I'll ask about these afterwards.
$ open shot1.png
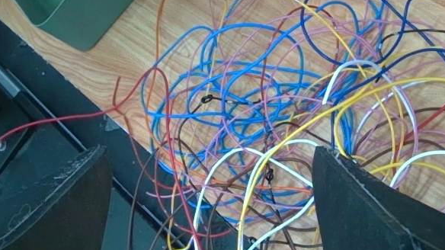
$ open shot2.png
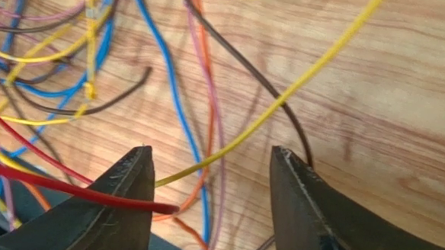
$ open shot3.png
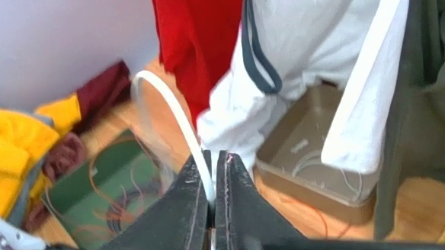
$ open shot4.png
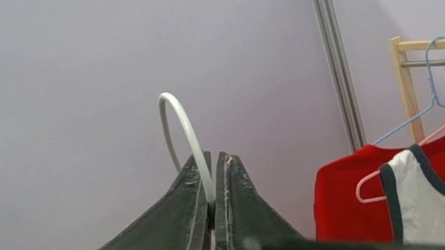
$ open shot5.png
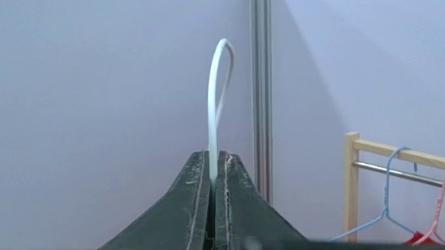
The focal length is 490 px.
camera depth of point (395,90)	86.5 centimeters.
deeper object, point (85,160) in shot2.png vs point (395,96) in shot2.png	Point (85,160) in shot2.png.
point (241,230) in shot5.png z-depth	8.6 centimeters.
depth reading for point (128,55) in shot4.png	101.1 centimeters.
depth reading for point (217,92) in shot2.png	17.6 centimeters.
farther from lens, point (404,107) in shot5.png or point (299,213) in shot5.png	Point (299,213) in shot5.png.
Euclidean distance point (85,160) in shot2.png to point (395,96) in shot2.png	12.3 centimeters.
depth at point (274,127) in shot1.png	34.2 centimeters.
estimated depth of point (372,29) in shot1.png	33.5 centimeters.
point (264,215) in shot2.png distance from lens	16.7 centimeters.
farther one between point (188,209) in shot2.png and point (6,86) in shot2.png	Point (6,86) in shot2.png.
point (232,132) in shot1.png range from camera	36.0 centimeters.
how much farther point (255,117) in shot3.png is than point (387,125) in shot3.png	24.3 centimeters.
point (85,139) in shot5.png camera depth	87.5 centimeters.
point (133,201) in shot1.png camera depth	38.3 centimeters.
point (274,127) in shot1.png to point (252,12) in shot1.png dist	10.0 centimeters.
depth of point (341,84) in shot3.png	79.0 centimeters.
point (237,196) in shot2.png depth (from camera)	17.2 centimeters.
